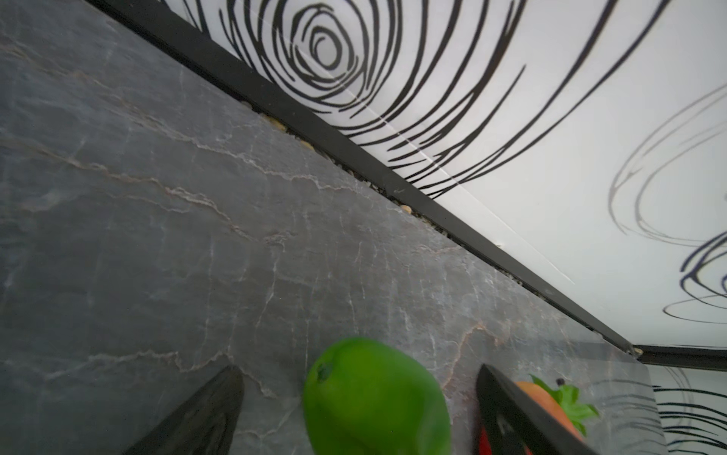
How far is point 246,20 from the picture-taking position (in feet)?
0.474

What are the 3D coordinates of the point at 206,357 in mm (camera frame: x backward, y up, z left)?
(-98, -45, 60)

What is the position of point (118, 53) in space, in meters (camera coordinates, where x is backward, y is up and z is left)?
(-0.105, 0.069, 0.100)

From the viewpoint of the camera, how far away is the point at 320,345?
4.91 inches

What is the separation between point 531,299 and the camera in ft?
0.871

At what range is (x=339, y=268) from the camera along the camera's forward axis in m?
0.141

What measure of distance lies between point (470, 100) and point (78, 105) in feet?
0.631

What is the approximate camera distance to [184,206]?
105 mm

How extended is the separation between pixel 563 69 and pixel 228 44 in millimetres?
195

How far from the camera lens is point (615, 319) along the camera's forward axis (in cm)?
40.2

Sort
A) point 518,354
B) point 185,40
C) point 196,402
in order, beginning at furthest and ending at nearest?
point 518,354 → point 185,40 → point 196,402

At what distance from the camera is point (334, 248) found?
143 mm

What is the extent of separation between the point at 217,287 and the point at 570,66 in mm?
207

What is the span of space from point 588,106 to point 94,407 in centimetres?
26.4

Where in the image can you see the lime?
[374, 397]

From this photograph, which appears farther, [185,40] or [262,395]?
[185,40]

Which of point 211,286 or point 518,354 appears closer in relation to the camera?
point 211,286

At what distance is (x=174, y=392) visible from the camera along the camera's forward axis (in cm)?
9.0
